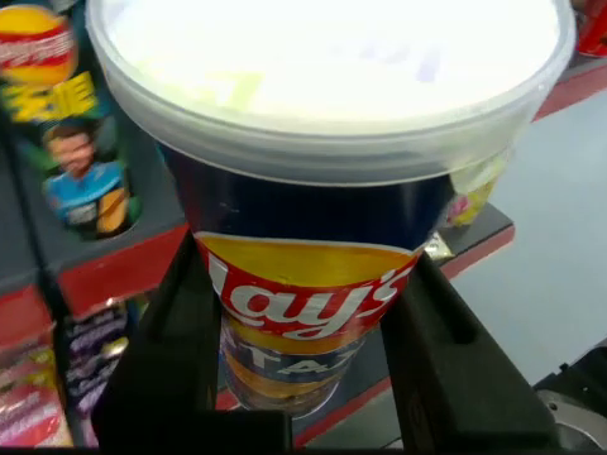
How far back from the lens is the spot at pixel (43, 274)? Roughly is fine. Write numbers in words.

thirty centimetres

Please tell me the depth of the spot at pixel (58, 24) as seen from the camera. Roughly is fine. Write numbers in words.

twenty-one centimetres

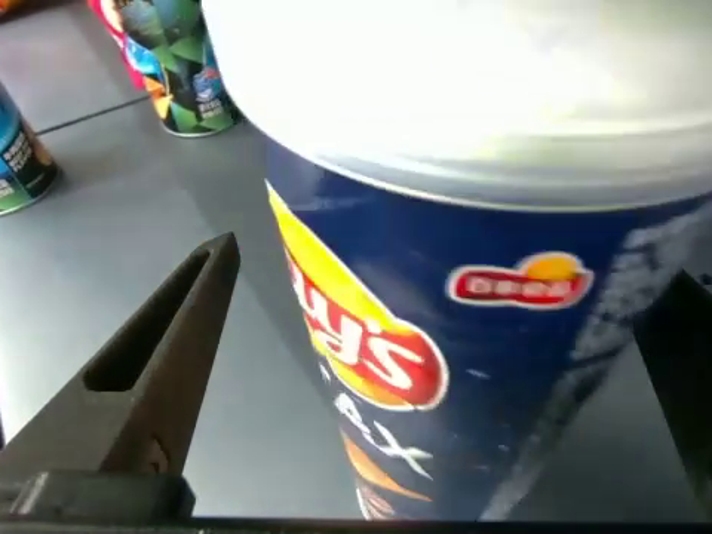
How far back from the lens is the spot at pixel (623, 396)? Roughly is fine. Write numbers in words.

twenty-three centimetres

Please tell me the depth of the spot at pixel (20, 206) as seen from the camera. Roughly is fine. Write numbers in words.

thirty-five centimetres

